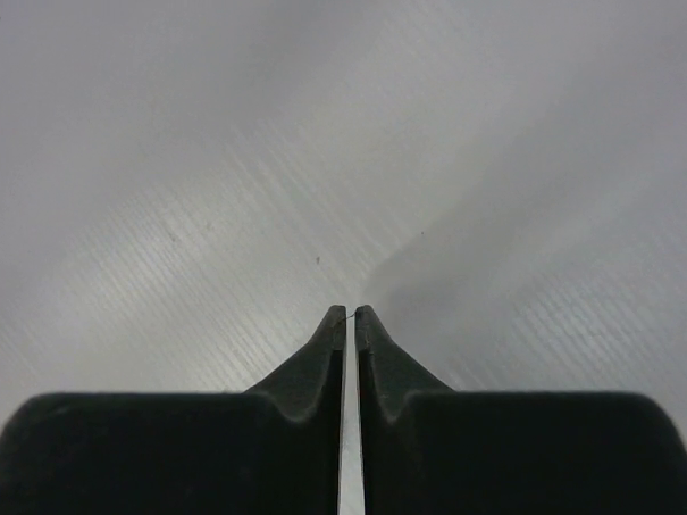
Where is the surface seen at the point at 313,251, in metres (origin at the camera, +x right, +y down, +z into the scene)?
(-0.011, -0.002, 0.171)

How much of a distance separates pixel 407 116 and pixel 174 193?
95mm

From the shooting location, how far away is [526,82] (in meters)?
0.154

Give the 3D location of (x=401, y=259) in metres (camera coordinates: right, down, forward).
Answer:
(0.022, 0.001, 0.166)

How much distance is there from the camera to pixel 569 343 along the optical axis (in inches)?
6.24

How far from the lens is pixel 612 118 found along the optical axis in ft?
0.494

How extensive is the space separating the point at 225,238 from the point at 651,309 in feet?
0.522

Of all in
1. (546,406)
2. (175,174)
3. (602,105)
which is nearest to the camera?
(546,406)

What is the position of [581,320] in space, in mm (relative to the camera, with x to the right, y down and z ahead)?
(86, 22, 157)

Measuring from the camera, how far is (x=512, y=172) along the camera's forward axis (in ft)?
0.516

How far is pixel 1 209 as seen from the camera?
19.1 centimetres

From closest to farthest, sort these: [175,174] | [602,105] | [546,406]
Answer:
[546,406] → [602,105] → [175,174]

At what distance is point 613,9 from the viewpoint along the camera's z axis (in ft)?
0.485

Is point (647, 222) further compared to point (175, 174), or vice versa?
point (175, 174)

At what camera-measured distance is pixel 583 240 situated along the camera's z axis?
15.5 centimetres

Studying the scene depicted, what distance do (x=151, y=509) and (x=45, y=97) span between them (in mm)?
205

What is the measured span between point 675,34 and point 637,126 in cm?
3.1

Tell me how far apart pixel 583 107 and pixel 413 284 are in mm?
85

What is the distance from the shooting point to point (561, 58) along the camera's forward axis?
0.152m

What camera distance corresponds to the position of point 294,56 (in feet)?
0.545

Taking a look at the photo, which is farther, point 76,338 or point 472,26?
point 76,338

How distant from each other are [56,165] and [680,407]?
258 mm

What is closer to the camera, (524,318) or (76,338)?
(524,318)
